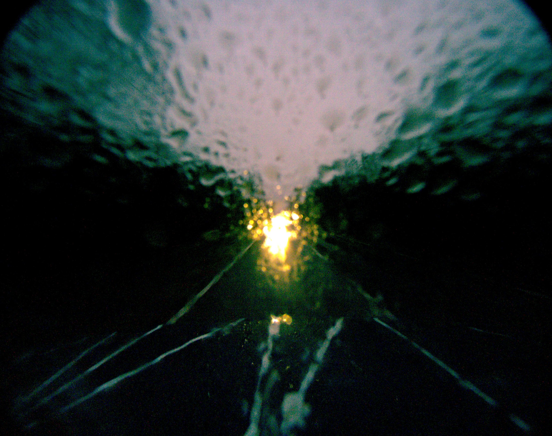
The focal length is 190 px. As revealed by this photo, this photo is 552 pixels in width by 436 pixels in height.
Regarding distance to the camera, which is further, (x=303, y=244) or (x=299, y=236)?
(x=299, y=236)

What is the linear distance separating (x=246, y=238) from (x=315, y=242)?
288 inches

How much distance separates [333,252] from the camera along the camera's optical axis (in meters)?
9.32

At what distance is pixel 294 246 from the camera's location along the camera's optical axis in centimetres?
1130

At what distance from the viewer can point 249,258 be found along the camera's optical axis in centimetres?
827

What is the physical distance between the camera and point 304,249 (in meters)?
10.1

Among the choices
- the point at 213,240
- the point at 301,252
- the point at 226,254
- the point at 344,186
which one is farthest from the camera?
the point at 344,186

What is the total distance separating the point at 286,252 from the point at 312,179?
187 ft

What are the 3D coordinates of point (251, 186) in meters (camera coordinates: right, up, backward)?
(-7.62, 9.96, -57.91)

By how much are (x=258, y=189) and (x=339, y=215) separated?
3327 centimetres

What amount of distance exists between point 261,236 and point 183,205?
34.6ft

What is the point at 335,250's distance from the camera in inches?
386

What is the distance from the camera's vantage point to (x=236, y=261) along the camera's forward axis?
7751 mm

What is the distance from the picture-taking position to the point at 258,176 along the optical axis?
191 feet

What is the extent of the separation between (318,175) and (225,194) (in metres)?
39.4

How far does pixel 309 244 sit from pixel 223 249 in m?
5.26

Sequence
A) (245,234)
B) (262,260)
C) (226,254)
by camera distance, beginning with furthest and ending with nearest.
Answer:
(245,234) > (226,254) > (262,260)

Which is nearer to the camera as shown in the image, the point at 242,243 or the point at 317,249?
the point at 317,249

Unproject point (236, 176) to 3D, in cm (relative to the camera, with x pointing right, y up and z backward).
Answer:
(-1169, 1237, -5514)

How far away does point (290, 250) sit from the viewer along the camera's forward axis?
9750 millimetres

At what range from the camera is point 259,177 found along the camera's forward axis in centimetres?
5858

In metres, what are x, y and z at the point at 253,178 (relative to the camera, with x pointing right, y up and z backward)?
(-6.60, 11.56, -54.46)

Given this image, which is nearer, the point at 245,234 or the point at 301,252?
the point at 301,252
